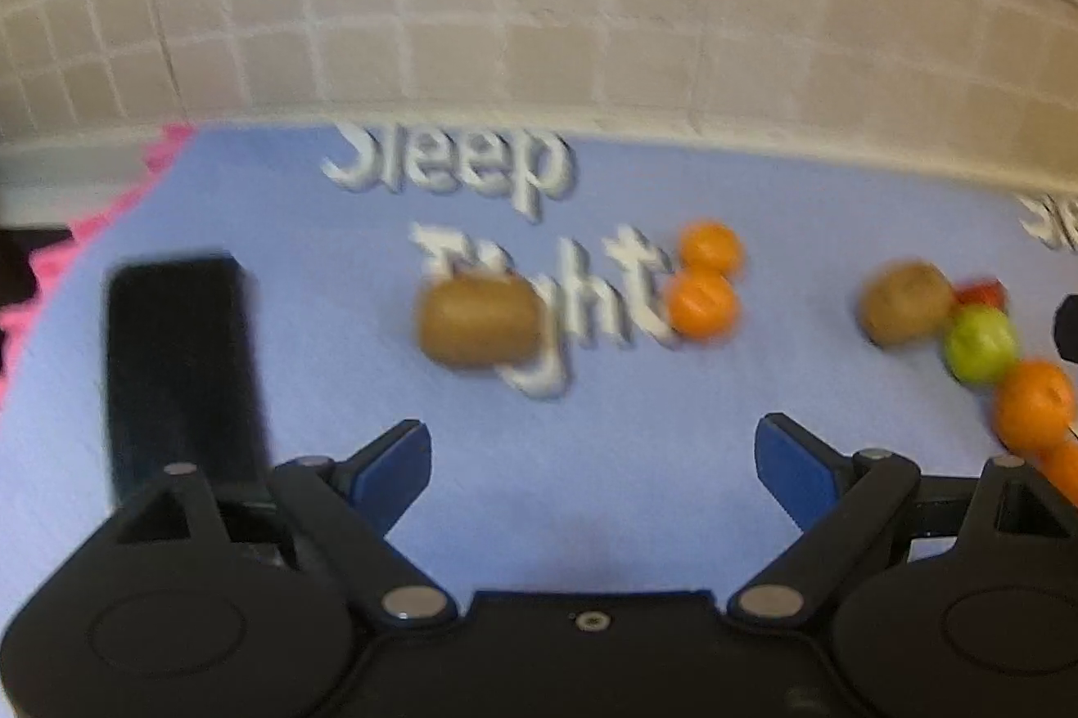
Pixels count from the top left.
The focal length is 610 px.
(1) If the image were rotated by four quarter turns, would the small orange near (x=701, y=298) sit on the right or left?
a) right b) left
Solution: a
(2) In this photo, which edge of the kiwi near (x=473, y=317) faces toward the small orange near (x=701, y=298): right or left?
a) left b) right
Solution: b
